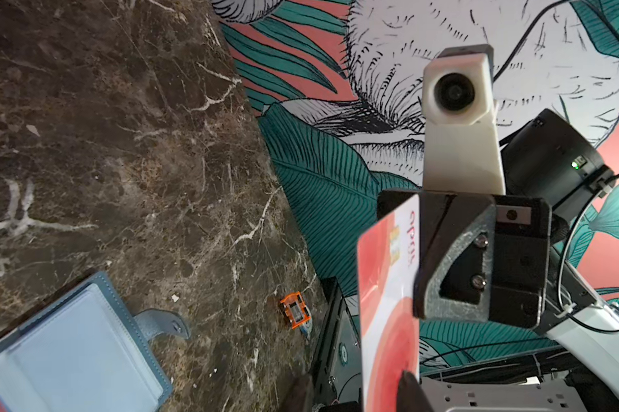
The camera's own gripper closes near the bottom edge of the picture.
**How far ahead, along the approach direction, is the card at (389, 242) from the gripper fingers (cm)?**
2.9

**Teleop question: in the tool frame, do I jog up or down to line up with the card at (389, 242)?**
up

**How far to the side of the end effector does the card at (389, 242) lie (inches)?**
right 0.5

